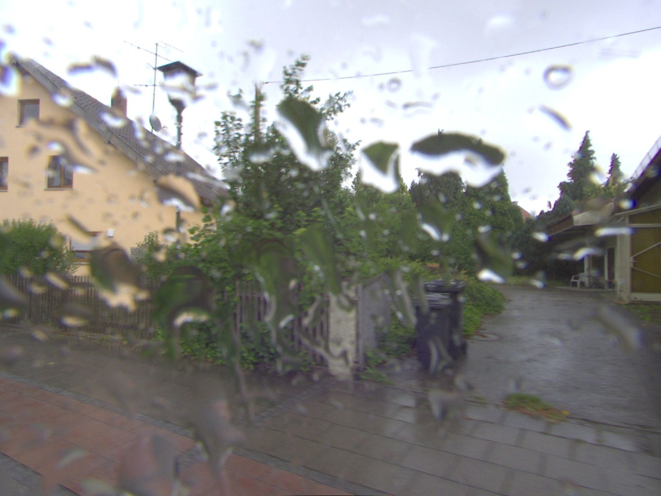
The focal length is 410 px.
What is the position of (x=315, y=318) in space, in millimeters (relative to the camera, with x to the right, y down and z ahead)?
(-190, 860, 5104)

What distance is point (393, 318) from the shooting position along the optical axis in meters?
7.03

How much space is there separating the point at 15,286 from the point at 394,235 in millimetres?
10932

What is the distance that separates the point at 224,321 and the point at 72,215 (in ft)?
39.1

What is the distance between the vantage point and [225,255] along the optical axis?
5.95 meters

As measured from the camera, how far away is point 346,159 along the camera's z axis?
6209 mm

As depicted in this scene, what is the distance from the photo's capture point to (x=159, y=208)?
46.3ft

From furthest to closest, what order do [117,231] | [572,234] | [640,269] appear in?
1. [572,234]
2. [117,231]
3. [640,269]

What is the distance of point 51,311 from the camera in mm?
7888

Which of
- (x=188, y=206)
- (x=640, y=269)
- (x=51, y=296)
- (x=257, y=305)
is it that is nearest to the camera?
(x=257, y=305)

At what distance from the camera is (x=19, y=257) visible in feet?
27.9

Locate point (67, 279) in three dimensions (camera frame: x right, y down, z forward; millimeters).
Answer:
(-5038, 588, 7757)

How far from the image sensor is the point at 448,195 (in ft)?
125

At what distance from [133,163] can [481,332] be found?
1268 centimetres

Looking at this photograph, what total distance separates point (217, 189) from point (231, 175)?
1601 centimetres

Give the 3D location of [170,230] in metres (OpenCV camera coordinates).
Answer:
(-5.60, -0.59, 14.21)

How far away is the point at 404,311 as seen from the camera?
7.44 meters

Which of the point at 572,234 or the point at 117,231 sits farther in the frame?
the point at 572,234

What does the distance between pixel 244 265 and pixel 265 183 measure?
1.28 m

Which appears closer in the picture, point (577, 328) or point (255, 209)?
point (255, 209)

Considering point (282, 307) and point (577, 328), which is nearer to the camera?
point (282, 307)

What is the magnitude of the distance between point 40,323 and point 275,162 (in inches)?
238

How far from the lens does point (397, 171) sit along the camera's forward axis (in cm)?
3196
